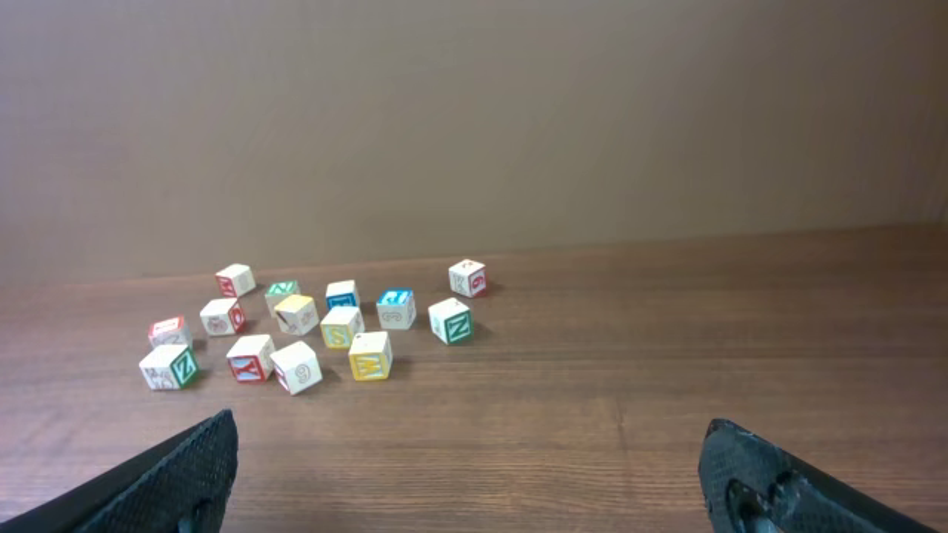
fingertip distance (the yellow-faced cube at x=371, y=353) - 12.8 inches.
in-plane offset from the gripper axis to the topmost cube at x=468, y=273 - 0.1 inches left, 6.1 inches down.
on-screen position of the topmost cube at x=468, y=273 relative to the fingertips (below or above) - Above.
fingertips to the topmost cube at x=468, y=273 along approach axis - 15.9 inches.
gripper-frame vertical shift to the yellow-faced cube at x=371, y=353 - 6.5 inches down.
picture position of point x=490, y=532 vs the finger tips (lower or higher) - Lower.
